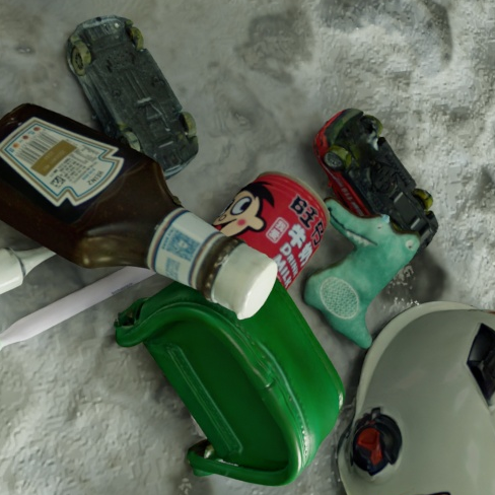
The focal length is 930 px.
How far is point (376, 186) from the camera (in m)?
0.665
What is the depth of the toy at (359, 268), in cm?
66.2
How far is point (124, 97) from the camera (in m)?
0.609
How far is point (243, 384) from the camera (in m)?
0.534
